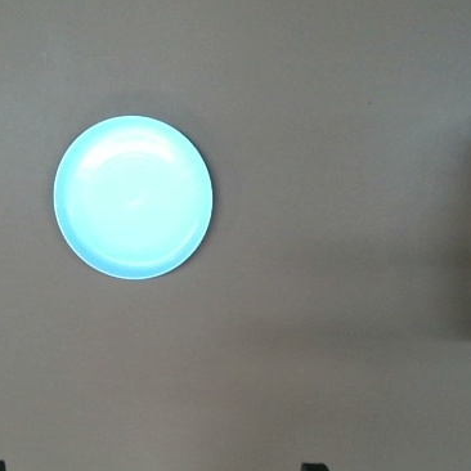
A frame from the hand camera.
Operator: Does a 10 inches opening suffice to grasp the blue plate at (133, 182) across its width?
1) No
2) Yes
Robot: 2
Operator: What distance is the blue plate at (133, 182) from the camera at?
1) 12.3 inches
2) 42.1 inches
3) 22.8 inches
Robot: 3
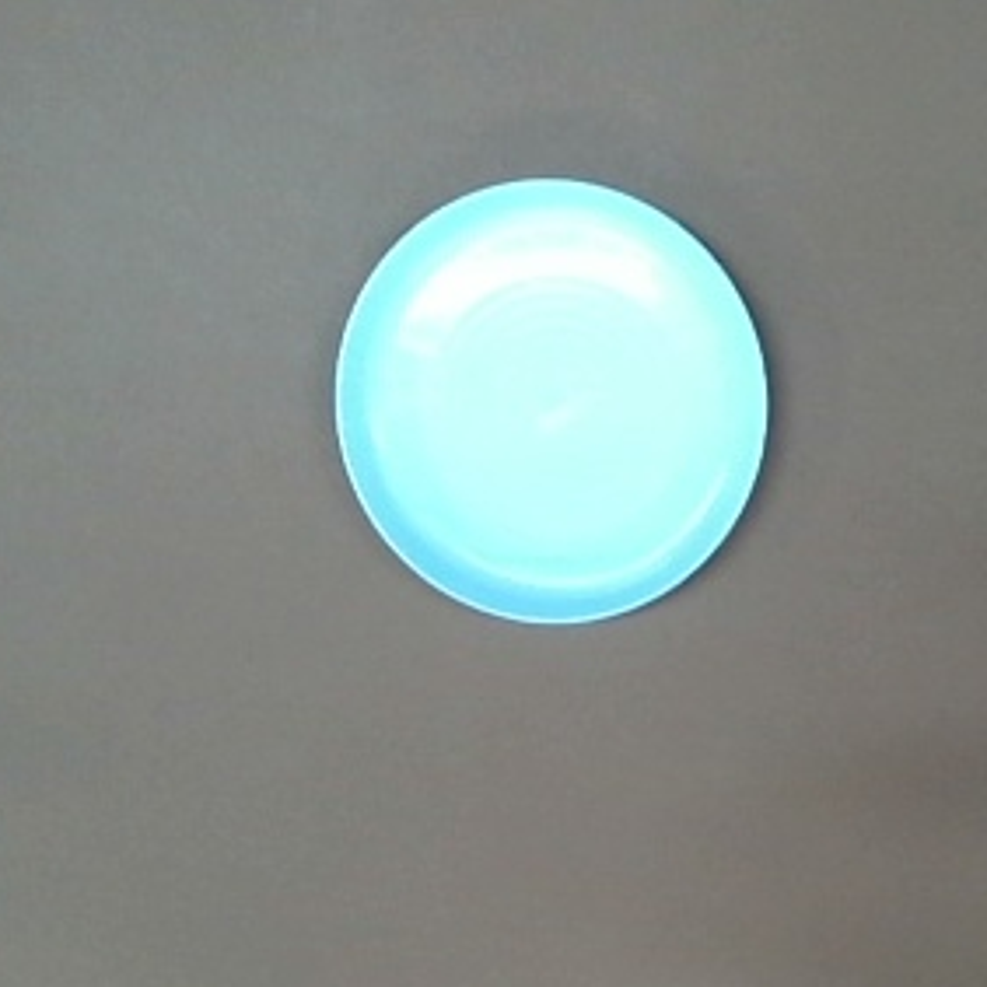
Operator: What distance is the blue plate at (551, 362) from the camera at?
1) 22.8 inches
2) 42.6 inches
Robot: 1
